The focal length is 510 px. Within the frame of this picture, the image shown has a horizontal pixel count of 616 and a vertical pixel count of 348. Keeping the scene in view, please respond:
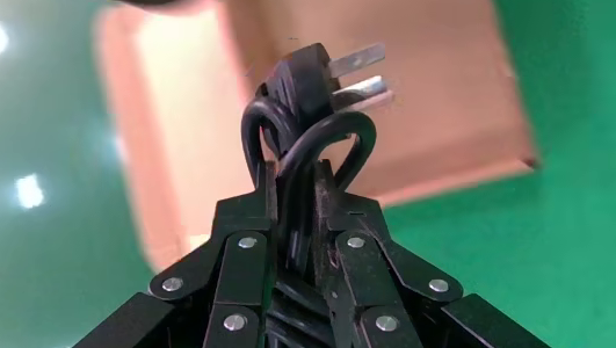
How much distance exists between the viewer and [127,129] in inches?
19.22

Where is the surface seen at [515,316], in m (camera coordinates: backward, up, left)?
(-0.351, -0.096, -0.139)

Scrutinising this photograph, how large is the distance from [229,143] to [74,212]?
24.2cm

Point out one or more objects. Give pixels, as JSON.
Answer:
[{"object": "power cord", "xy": [312, 117]}]

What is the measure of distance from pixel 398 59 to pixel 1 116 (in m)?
0.516

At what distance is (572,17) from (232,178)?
0.925 feet

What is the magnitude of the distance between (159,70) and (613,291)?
15.78 inches

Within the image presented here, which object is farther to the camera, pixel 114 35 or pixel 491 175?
pixel 114 35

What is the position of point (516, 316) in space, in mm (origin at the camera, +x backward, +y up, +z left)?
(-351, -96, -139)

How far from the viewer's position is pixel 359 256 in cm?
11.8

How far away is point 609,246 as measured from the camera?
0.322m

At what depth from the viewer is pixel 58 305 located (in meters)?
0.604

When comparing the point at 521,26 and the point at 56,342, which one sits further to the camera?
the point at 56,342

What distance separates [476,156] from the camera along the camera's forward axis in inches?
13.67

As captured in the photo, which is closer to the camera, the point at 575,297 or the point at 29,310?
the point at 575,297

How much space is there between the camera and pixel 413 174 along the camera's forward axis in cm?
36.9

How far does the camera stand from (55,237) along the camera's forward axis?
0.591 meters

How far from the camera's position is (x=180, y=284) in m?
0.107
